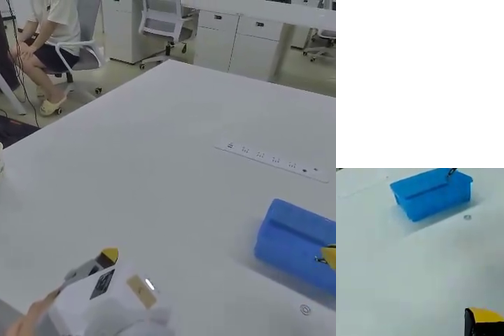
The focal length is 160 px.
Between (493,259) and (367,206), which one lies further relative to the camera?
(367,206)

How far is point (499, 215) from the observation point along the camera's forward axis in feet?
0.976

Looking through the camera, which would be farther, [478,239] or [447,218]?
[447,218]

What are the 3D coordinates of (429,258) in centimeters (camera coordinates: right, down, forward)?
(1.5, 1.1, 25.5)

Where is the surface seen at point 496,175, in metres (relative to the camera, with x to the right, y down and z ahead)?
(0.256, -0.225, 0.427)

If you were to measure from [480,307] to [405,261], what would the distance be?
137 millimetres

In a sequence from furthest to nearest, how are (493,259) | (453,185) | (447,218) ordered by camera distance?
(453,185), (447,218), (493,259)

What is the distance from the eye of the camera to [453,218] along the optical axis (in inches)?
12.40

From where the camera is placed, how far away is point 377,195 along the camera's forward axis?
0.449 meters

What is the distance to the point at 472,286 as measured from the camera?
0.685 feet

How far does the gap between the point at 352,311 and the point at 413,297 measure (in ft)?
0.292

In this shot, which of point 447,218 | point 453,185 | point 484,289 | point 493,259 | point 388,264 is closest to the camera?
point 484,289

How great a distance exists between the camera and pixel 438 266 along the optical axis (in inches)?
9.54

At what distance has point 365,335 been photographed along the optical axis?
178 mm

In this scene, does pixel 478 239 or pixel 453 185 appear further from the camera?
pixel 453 185

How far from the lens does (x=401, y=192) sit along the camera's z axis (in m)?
0.378

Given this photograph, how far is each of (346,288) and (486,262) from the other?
0.221m

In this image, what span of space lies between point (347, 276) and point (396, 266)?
8.7 cm

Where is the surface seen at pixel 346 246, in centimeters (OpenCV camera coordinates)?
(-14.9, -0.9, 30.4)

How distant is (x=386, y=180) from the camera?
1.727 ft

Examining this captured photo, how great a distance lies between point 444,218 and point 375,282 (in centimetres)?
18.4

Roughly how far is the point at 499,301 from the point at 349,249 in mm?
281

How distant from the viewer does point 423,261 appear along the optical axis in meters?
0.252
